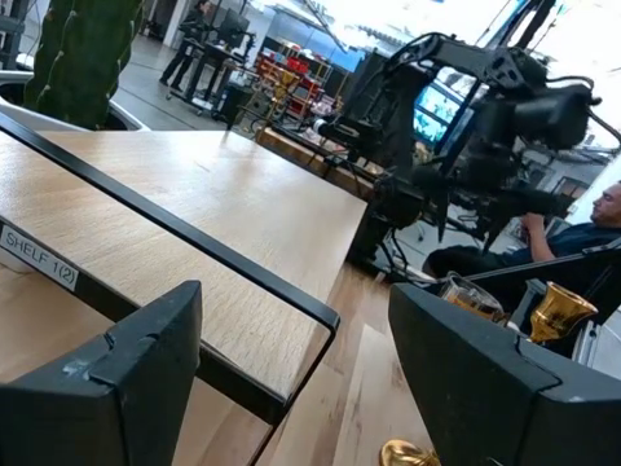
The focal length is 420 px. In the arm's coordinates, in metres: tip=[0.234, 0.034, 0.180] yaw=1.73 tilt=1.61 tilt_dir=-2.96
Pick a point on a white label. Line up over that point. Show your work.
White label: at (16, 244)
Spot straight below the gripper: (238, 423)
Gap right in the image: about -0.098 m
Gap up in the image: about 0.058 m
Image right, in the arm's axes = (cos(yaw), sin(yaw)) = (cos(1.73), sin(1.73)) = (-0.159, 0.987)
Image up, in the arm's axes = (-sin(yaw), cos(yaw)) = (-0.987, -0.159)
Move = gap right * image right + gap up * image up = -0.098 * (-0.159, 0.987) + 0.058 * (-0.987, -0.159) = (-0.042, -0.106) m
Target = tip + move = (0.234, 0.034) + (-0.042, -0.106) = (0.192, -0.072) m
Distance to move = sqrt((-0.042)^2 + (-0.106)^2) = 0.114 m
Lined up to begin with (within 0.02 m)? 0.114 >= 0.02, so no
